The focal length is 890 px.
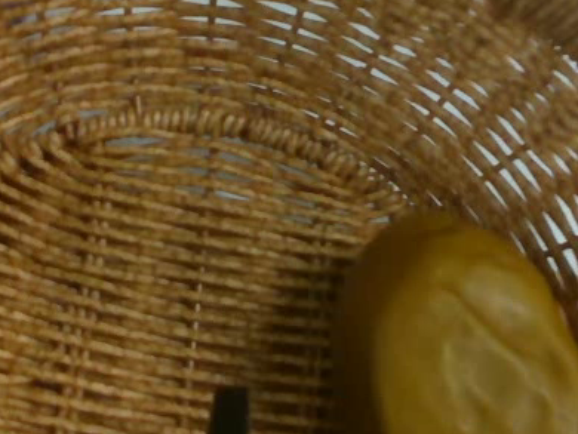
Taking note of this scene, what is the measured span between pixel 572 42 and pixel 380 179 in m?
0.066

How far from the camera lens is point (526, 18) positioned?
0.668 feet

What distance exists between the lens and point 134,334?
230 mm

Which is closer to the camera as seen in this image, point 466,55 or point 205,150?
point 466,55

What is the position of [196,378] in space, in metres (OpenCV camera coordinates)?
(-0.024, 0.041, 0.227)

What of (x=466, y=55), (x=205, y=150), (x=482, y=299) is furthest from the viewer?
(x=205, y=150)

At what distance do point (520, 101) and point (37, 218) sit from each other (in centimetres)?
12.7

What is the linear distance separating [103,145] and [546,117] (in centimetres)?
11.4

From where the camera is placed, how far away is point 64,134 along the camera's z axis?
24.2 cm

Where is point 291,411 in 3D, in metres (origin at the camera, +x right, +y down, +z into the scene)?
(0.001, 0.050, 0.228)

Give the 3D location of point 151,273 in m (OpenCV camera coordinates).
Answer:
(-0.036, 0.015, 0.235)

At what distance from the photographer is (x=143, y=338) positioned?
230 millimetres

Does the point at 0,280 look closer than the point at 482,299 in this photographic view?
No

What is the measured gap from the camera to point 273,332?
23.3 cm

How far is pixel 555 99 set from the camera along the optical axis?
0.211 m

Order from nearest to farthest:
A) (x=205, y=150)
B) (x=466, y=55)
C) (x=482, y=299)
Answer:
1. (x=482, y=299)
2. (x=466, y=55)
3. (x=205, y=150)

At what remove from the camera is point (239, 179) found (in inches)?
9.59

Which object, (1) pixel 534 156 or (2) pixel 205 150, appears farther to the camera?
(2) pixel 205 150

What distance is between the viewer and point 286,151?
0.247 metres

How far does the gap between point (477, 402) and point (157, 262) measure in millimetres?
98

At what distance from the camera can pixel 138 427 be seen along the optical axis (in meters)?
0.223

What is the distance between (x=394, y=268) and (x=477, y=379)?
29 mm

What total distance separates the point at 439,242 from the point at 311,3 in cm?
7.5
